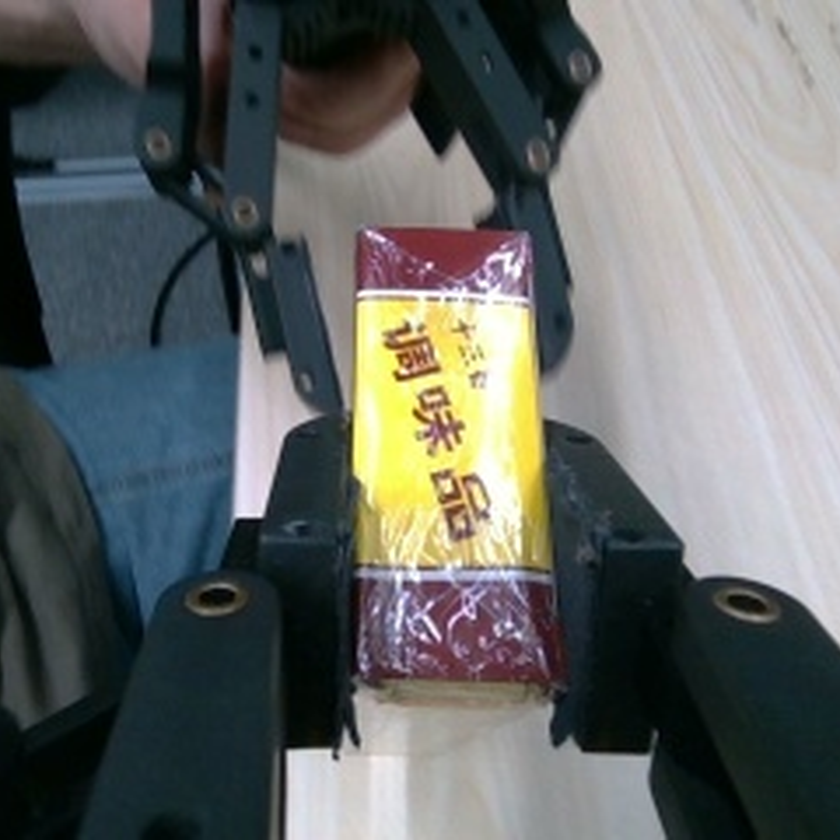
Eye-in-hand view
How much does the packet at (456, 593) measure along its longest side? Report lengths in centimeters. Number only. 6.3
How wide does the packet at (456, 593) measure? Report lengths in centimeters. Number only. 2.3
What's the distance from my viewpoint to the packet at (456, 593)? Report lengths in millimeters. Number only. 85
